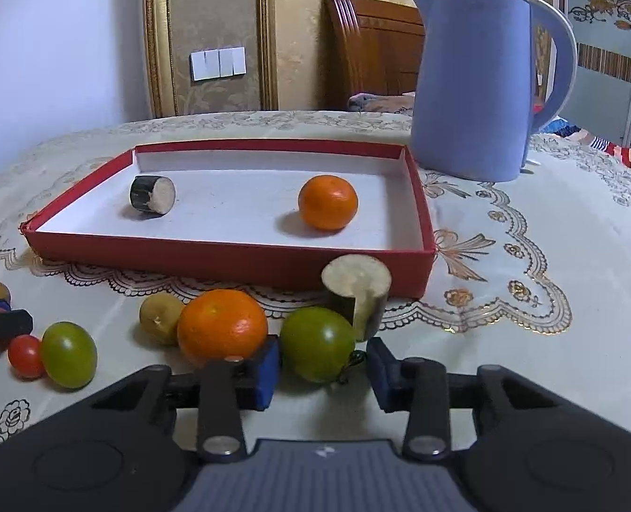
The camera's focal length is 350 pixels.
1. Tell me how far it is between the red tray @ (221, 263) and the green fruit @ (69, 354). Roughly is fine.
~10 centimetres.
2. the depth at the green tomato @ (318, 343)? Roughly is fine.
~14 centimetres.
3. Tell me the distance from the camera to the green fruit @ (69, 354). Roughly is fine.
~14 centimetres.
4. farther from camera: the point at (526, 39) or the point at (73, 96)?
The point at (73, 96).
5. What depth does the camera see the red tray @ (221, 263) at? Roughly is fine.
~21 centimetres.
6. What's the depth of the blue kettle @ (473, 84) in this frame? Roughly is fine.
~32 centimetres.
7. So how far is the green tomato @ (318, 343) from the point at (547, 348)? Roughly is fine.
~13 centimetres.
8. Tell me the distance from the viewpoint to the point at (547, 348). Roughly is fine.
~16 centimetres.
